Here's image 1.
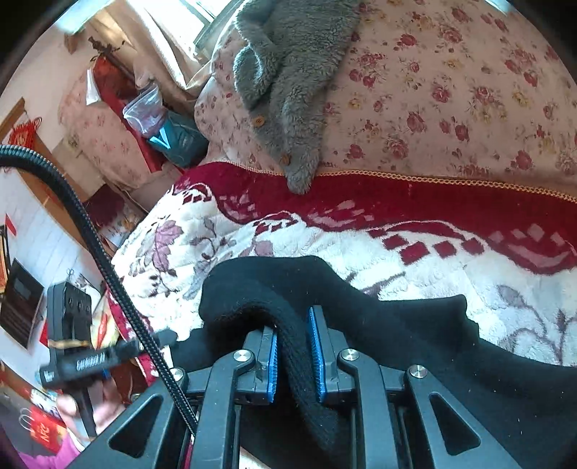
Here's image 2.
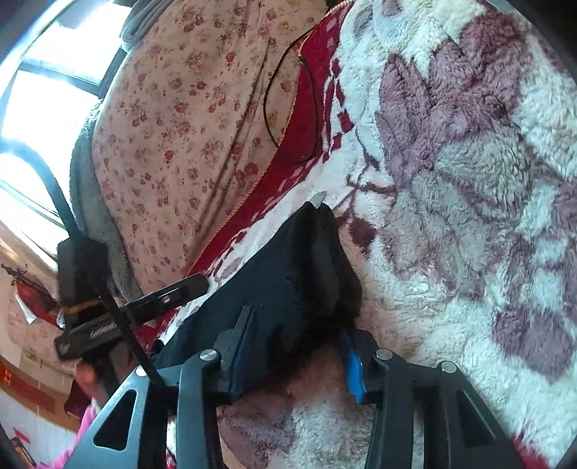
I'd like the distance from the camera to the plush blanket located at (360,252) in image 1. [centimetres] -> 23.3
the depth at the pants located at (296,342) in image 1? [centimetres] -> 9.3
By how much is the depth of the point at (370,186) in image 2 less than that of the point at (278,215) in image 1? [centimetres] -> 25.5
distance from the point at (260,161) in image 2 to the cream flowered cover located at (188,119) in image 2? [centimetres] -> 21.4
